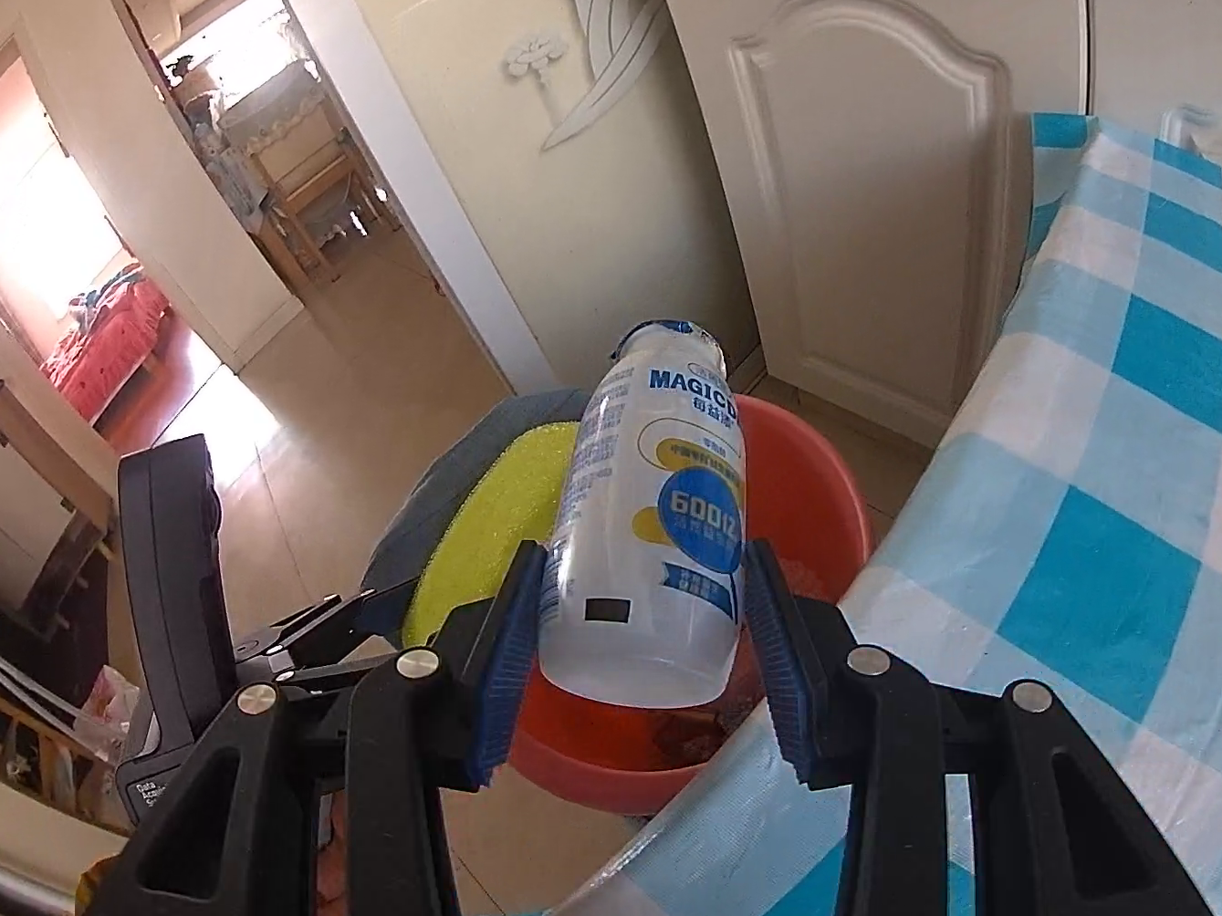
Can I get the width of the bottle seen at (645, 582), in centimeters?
3.9 centimeters

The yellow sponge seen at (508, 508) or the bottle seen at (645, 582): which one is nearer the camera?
the bottle

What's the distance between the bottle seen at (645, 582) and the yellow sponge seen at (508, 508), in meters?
0.132 meters

